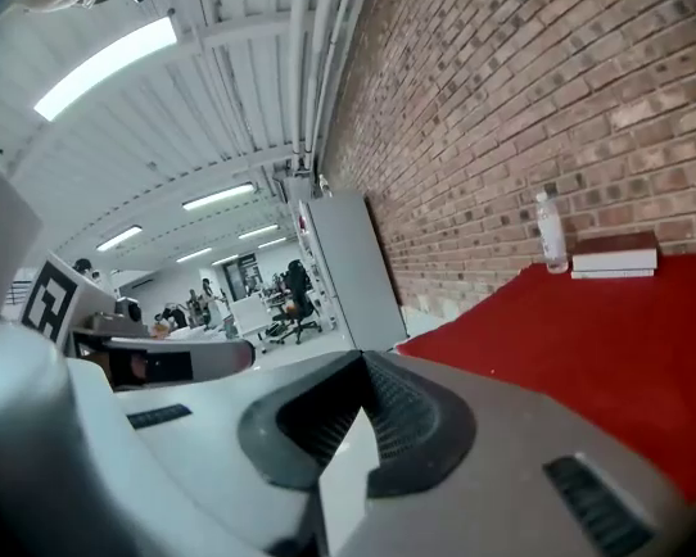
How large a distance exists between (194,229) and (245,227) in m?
1.25

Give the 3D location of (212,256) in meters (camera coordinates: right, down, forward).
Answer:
(-3.213, -0.481, 4.107)

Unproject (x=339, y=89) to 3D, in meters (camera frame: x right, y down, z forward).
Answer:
(-0.104, -1.735, 1.326)

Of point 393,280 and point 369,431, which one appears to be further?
point 393,280

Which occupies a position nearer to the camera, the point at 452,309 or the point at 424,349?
the point at 424,349

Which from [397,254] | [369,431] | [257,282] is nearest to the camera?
[369,431]

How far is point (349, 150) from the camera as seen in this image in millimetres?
1654

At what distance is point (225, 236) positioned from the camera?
3.98 m

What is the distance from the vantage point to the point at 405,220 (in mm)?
1254

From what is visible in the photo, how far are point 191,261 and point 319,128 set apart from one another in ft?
13.82

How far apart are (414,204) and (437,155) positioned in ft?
1.17

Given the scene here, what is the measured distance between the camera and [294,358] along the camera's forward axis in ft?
7.32

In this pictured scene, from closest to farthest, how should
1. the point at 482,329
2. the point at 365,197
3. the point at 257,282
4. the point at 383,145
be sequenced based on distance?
the point at 482,329 < the point at 383,145 < the point at 365,197 < the point at 257,282

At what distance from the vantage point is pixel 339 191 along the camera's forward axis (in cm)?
241.1

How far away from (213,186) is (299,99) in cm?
230.1

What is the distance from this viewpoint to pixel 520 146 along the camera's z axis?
410 mm

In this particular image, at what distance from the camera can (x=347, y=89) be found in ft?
3.97

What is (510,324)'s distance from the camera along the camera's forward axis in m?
0.31

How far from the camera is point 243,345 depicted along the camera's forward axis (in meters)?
0.15

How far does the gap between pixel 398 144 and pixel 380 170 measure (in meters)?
0.32

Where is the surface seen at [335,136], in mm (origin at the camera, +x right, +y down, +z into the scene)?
(-154, -1571, 1841)

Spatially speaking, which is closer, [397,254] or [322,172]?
[397,254]

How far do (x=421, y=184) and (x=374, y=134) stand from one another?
598 mm
